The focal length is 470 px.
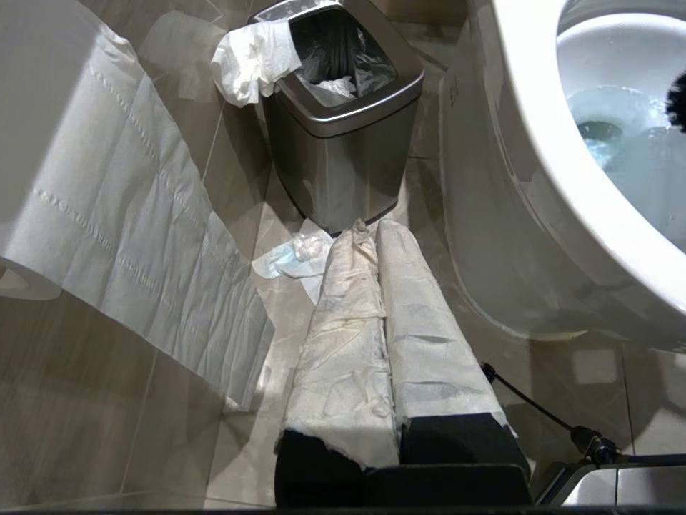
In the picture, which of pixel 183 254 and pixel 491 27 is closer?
pixel 183 254

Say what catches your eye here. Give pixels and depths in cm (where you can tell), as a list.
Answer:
- toilet roll (13, 165): 15.0 cm
- water (614, 129)

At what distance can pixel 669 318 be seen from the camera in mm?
345

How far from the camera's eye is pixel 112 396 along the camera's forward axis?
0.39 m

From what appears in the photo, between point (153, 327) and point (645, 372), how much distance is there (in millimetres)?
761

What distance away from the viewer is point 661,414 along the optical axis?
2.306 feet

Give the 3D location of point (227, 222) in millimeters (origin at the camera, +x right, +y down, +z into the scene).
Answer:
(-165, -50, 675)

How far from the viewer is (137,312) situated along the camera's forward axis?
22.5 cm

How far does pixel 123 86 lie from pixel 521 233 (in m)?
0.38

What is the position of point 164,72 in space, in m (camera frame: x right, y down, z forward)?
(-0.170, -0.177, 0.444)

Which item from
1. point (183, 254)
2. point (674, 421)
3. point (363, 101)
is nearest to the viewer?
point (183, 254)

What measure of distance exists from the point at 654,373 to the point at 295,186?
24.74 inches

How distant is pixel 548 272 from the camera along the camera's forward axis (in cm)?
44.9

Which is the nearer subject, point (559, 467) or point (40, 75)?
point (40, 75)

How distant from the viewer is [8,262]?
146mm

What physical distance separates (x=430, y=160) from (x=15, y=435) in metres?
0.79

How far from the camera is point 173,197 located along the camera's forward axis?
24.3 centimetres

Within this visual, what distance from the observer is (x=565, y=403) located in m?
0.71
